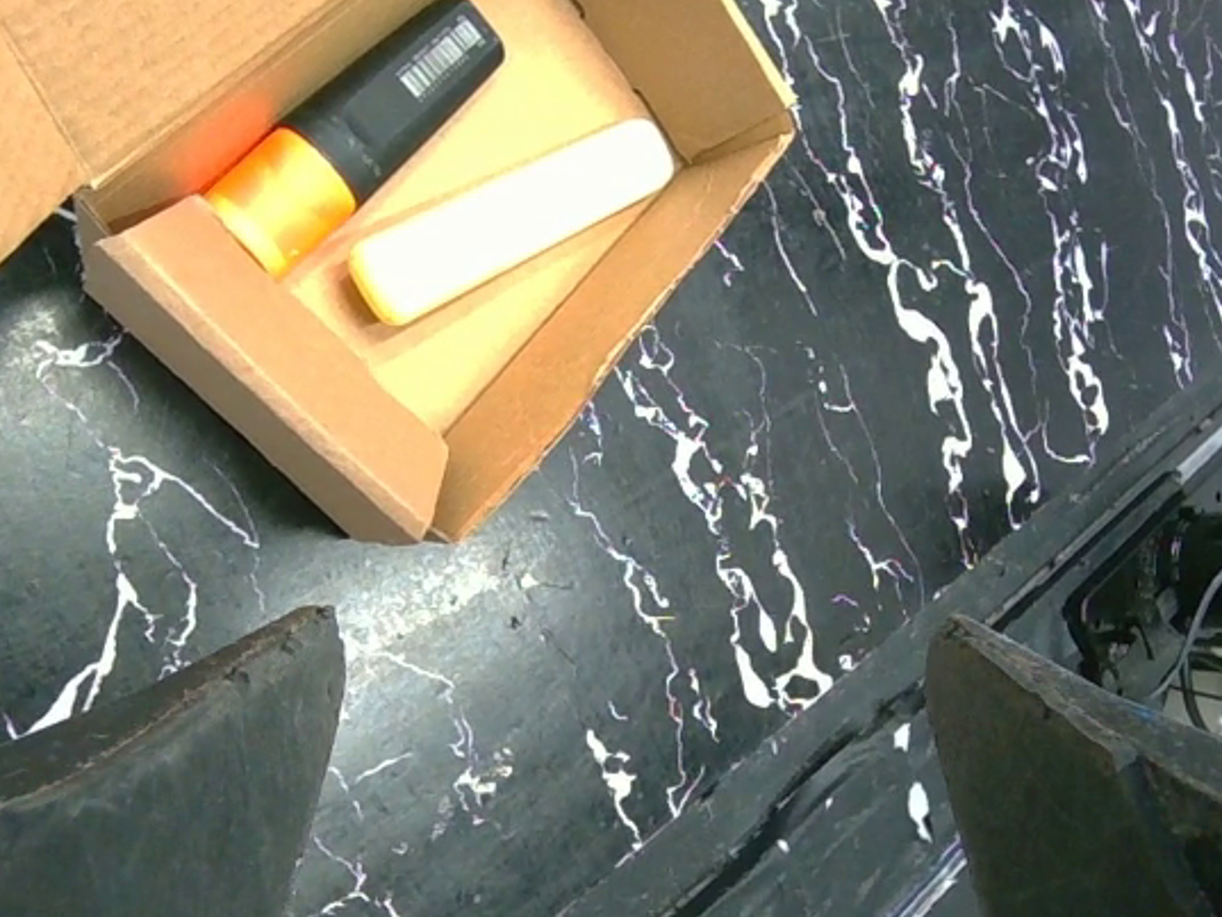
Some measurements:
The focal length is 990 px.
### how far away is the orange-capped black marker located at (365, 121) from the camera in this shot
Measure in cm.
26 cm.

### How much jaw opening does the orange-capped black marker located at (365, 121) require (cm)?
3 cm.

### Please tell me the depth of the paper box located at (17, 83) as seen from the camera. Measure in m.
0.17 m.

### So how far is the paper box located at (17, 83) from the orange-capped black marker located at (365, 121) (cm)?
10 cm.

